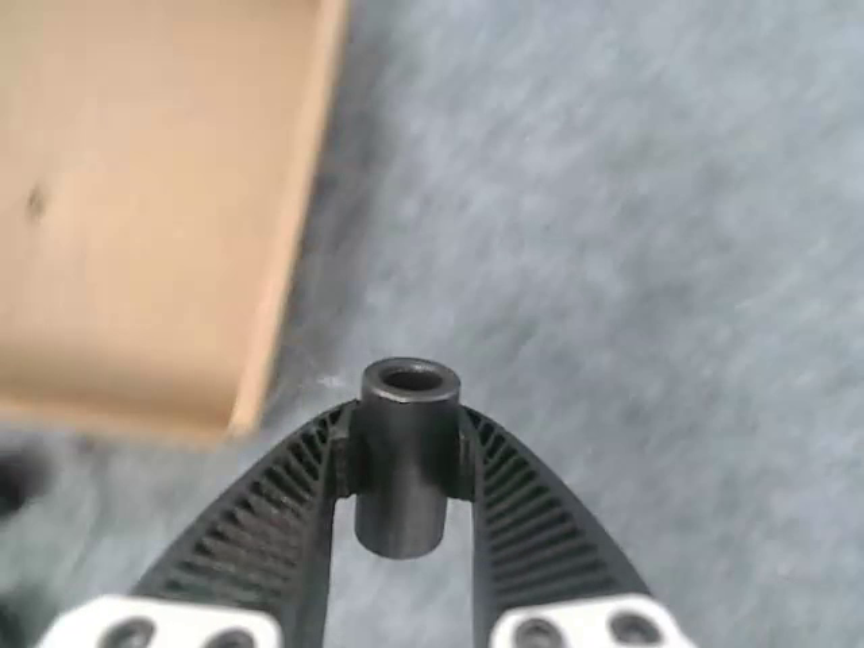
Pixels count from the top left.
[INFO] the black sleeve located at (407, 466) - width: 2.2 centimeters
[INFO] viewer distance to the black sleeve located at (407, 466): 11.0 centimeters
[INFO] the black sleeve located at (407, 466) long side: 3.8 centimeters
